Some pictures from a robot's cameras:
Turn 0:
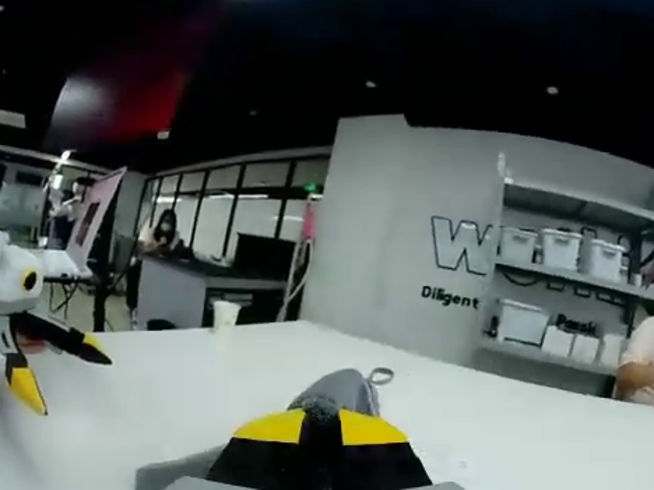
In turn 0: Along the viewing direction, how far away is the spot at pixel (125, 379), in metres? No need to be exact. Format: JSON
{"result_m": 0.4}
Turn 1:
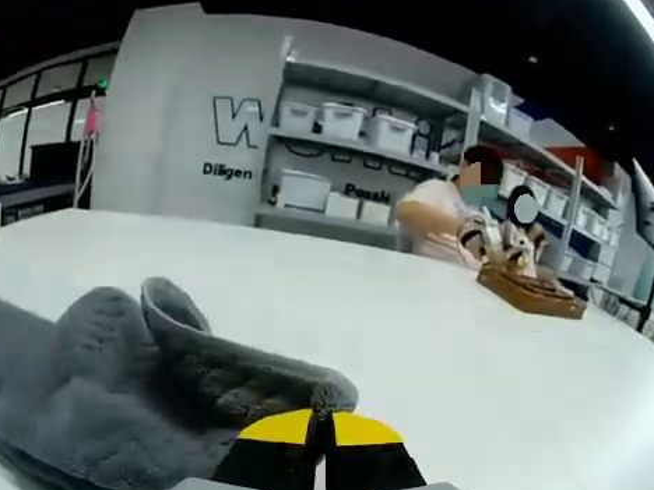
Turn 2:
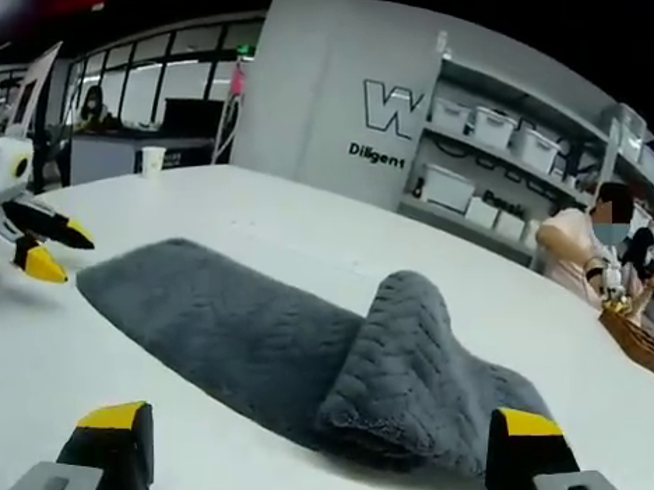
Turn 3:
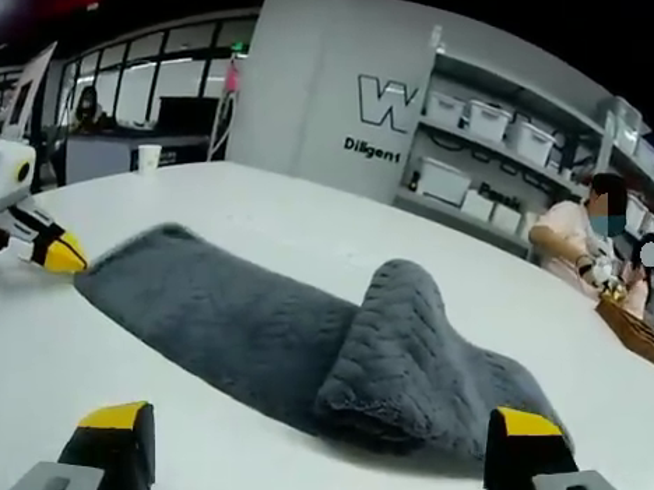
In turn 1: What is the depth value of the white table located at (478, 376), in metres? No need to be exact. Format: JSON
{"result_m": 0.3}
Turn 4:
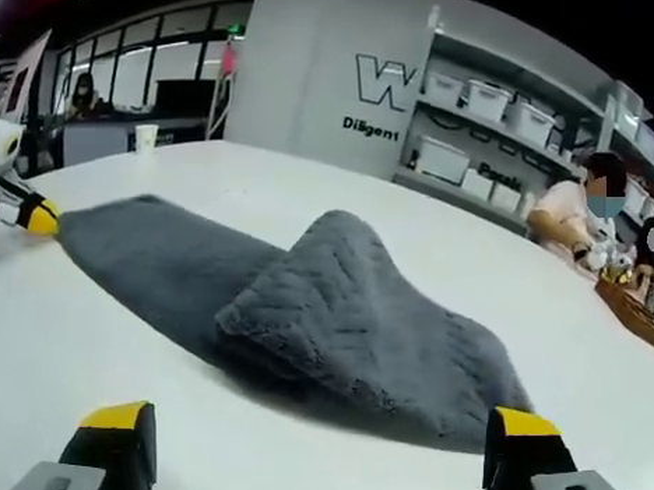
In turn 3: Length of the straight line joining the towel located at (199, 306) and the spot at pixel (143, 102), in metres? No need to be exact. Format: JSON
{"result_m": 5.1}
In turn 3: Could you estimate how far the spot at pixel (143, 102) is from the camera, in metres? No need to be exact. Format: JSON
{"result_m": 3.7}
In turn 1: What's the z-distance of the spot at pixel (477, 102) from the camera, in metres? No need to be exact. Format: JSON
{"result_m": 2.0}
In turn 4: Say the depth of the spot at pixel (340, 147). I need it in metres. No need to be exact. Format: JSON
{"result_m": 2.7}
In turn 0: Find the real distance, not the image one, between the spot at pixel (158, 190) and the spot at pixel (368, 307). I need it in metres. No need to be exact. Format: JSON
{"result_m": 6.0}
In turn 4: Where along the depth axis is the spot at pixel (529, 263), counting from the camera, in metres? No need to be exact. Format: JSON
{"result_m": 0.7}
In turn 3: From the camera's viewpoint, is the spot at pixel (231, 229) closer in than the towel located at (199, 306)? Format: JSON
{"result": false}
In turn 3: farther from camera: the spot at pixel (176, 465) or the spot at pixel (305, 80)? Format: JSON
{"result": "spot at pixel (305, 80)"}
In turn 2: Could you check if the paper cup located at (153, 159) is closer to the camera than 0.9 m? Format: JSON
{"result": true}
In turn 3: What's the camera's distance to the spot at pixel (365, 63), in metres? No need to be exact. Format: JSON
{"result_m": 2.4}
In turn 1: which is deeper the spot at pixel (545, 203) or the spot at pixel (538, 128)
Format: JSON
{"result": "spot at pixel (538, 128)"}
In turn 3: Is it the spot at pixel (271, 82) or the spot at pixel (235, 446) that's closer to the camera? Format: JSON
{"result": "spot at pixel (235, 446)"}
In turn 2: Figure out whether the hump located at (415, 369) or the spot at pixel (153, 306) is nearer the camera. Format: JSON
{"result": "hump located at (415, 369)"}
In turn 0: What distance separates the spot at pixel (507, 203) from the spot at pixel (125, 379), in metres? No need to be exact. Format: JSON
{"result_m": 2.7}
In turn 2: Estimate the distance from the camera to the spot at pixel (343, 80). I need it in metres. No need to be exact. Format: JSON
{"result_m": 2.5}
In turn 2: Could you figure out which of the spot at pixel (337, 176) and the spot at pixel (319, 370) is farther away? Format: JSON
{"result": "spot at pixel (337, 176)"}
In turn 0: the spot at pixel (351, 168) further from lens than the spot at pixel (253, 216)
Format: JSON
{"result": false}
